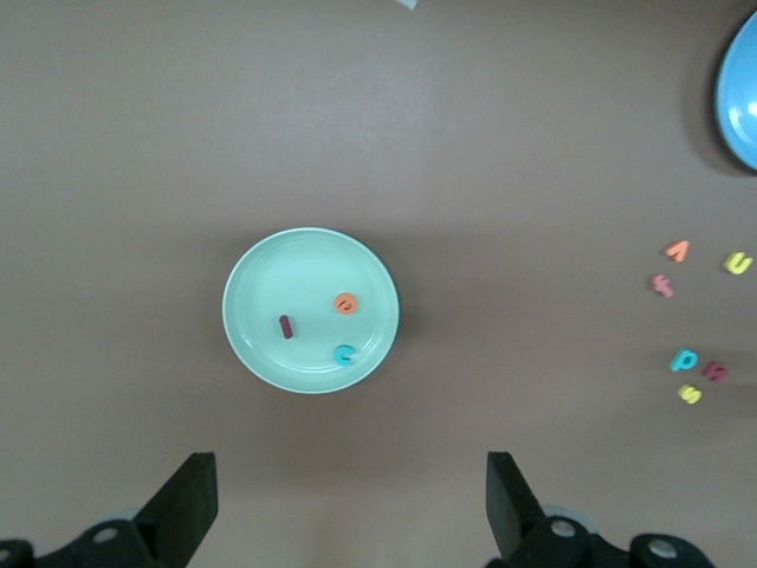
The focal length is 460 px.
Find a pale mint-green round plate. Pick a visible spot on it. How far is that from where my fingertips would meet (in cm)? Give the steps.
Where the fingertips would meet: pixel (353, 462), depth ≈ 16.4 cm
Pale mint-green round plate: pixel (292, 275), depth ≈ 52.7 cm
Ahead = object depth - fingertip depth = 52.7 - 16.4 = 36.3 cm
Right of the fingertips ≈ -9.2 cm
Down from the fingertips ≈ -7.8 cm
Total distance = sqrt(ahead^2 + right^2 + down^2) = sqrt(36.3^2 + (-9.2)^2 + (-7.8)^2) = 38.3 cm
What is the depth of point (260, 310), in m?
0.535
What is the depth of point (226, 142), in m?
0.490
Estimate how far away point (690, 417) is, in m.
0.619
